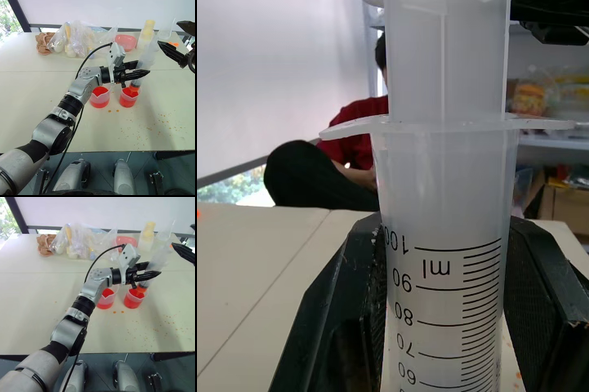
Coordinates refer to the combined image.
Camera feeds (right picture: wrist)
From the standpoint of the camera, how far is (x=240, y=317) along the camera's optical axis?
0.321m

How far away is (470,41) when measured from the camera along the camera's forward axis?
0.068m

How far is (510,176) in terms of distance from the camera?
7.5 centimetres

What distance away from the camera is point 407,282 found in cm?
8.1

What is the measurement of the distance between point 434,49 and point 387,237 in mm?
46

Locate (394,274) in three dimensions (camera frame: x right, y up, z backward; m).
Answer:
(0.000, -0.021, -0.084)

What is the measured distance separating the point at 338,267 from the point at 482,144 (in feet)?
0.135

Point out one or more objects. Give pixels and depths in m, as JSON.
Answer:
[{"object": "syringe", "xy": [441, 246], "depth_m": 0.074}]

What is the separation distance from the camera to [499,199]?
74mm

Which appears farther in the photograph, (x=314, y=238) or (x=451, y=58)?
(x=314, y=238)

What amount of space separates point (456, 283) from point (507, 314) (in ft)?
0.066

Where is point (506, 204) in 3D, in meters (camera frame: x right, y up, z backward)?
(0.027, -0.002, -0.076)

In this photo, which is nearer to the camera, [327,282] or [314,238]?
[327,282]

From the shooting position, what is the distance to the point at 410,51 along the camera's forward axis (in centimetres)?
7.0

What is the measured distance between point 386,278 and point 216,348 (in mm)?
274

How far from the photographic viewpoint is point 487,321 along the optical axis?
0.082m

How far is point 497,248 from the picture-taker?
77 mm
